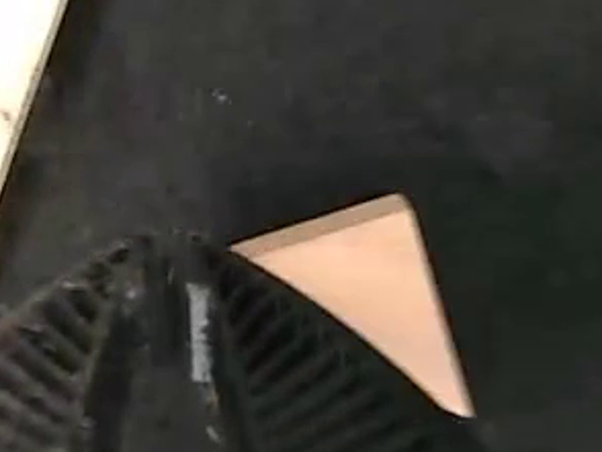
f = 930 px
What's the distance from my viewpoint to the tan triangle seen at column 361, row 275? 13.0 centimetres
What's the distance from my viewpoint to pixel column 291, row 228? 13.3 centimetres
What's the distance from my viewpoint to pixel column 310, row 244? 12.8 centimetres
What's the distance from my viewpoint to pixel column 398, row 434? 9.6 centimetres
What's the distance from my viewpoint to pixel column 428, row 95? 12.8 centimetres
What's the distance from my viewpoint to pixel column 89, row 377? 10.1 centimetres
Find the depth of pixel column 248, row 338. 11.0 centimetres
